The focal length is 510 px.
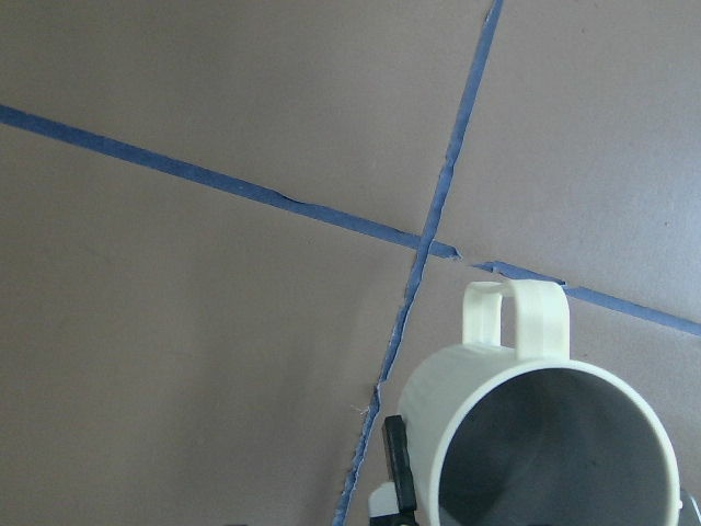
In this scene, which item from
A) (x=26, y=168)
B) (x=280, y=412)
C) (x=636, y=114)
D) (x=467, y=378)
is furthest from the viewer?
(x=636, y=114)

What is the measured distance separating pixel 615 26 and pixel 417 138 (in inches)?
7.14

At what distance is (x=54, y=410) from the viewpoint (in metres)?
0.32

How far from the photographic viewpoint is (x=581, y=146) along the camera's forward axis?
1.282 feet

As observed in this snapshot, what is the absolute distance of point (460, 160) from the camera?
1.204 ft

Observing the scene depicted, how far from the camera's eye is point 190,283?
0.33m

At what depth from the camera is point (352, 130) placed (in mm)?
343

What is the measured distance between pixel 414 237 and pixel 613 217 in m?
0.17

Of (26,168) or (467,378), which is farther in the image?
(26,168)

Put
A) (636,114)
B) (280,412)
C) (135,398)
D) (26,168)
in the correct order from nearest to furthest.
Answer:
(26,168), (135,398), (280,412), (636,114)

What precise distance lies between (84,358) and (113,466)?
7.4 cm

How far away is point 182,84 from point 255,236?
0.337 feet

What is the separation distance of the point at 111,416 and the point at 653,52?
476 mm

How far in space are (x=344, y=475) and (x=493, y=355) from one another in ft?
0.76

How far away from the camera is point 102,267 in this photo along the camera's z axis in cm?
31.5

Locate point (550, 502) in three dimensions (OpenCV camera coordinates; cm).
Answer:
(8.0, 9.4, 20.3)

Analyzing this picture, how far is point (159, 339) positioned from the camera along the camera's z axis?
32.8cm

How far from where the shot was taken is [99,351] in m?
0.32

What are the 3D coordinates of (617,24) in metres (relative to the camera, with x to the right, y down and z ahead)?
(0.202, -0.183, 0.385)

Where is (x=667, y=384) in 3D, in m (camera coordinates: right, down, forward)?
(0.276, 0.103, 0.443)

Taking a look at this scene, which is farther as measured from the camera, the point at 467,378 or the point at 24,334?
the point at 24,334

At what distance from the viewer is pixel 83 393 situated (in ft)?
1.05

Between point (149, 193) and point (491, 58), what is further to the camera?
point (491, 58)
